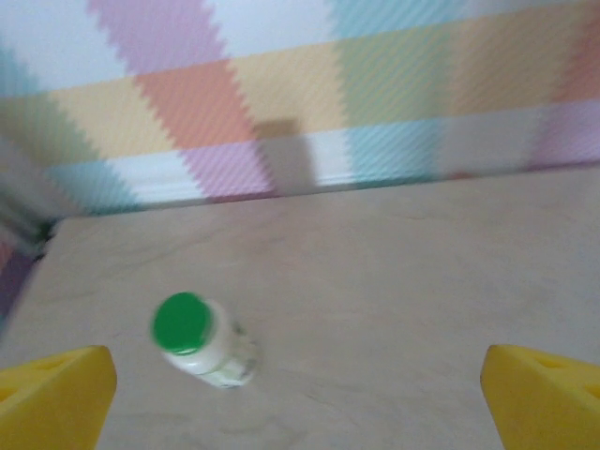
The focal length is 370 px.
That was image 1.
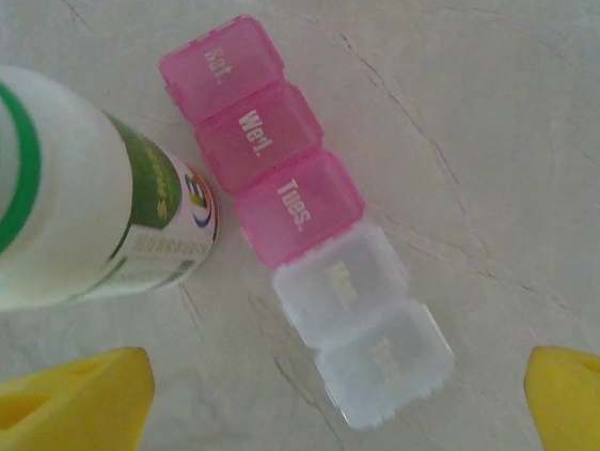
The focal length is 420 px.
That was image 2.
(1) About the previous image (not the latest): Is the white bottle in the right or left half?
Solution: left
